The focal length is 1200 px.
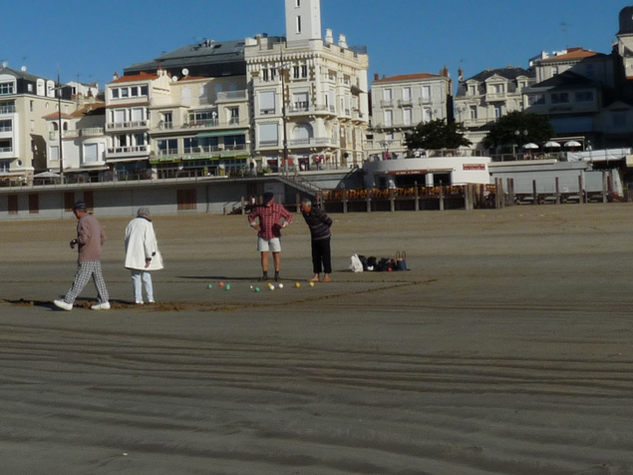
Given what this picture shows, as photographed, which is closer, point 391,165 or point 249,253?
point 249,253

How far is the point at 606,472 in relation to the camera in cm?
580

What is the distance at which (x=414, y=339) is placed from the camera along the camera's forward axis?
449 inches

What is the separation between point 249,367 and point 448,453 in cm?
369

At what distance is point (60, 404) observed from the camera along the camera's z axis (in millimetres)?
8034

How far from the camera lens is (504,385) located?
850cm

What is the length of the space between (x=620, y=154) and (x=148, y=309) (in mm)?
56840

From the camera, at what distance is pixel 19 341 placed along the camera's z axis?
12017mm

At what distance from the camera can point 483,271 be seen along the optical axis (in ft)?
69.8

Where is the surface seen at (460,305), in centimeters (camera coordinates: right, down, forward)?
(171, 81, 1501)

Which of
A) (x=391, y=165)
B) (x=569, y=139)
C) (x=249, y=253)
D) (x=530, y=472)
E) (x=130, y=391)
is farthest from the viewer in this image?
(x=569, y=139)

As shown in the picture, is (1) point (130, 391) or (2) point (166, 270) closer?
(1) point (130, 391)

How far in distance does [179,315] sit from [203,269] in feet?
33.3

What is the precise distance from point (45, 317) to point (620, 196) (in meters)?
49.8

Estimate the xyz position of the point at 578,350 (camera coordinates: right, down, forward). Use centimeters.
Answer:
(211, 91, 1030)

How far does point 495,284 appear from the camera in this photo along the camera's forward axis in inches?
720

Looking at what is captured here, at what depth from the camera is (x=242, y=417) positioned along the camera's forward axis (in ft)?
24.4

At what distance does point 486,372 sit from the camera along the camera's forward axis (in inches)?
360

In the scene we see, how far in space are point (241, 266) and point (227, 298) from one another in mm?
8260

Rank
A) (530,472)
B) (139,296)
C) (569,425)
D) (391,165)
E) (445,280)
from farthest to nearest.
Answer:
1. (391,165)
2. (445,280)
3. (139,296)
4. (569,425)
5. (530,472)

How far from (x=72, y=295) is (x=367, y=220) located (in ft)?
119

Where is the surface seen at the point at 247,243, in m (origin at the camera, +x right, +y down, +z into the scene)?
(-2.08, 0.19, 36.27)

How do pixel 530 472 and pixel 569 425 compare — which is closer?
pixel 530 472
